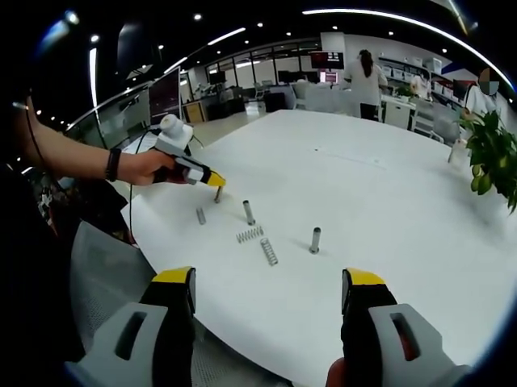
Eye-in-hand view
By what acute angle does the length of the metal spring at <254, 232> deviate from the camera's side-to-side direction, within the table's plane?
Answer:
20°.
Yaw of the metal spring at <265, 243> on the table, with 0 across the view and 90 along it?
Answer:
71°.
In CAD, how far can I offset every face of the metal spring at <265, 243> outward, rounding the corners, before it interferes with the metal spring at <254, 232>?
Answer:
0.020 m.
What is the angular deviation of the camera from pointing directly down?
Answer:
51°.
